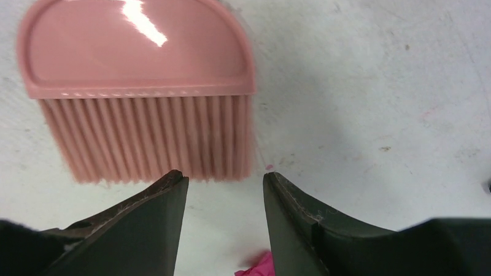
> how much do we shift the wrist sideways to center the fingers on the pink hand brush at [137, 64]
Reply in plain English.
To line the gripper up with the pink hand brush, it needs to move 4.5 cm left.
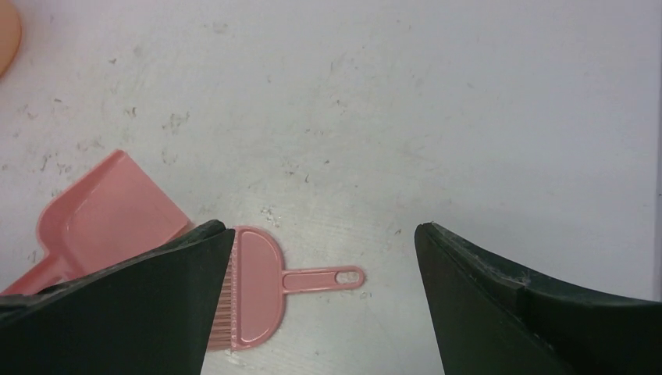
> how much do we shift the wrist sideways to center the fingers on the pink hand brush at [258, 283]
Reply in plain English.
To line the gripper up with the pink hand brush at [258, 283], it needs to move 6.8 cm left.
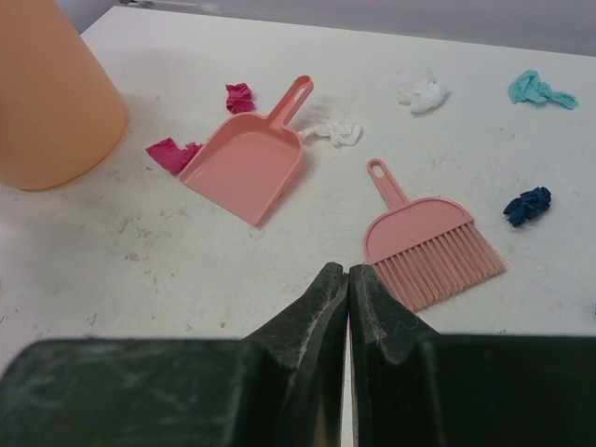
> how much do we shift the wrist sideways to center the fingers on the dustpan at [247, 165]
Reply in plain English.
To line the gripper up with the dustpan at [247, 165], it needs to move 13.7 cm left.
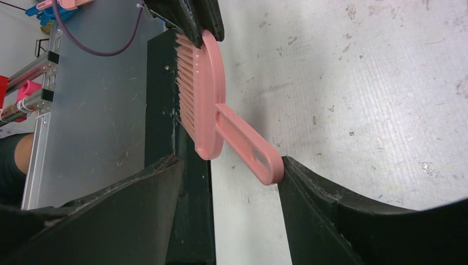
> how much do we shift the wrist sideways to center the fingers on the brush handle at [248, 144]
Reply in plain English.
To line the gripper up with the brush handle at [248, 144], it needs to move 1.3 cm right.
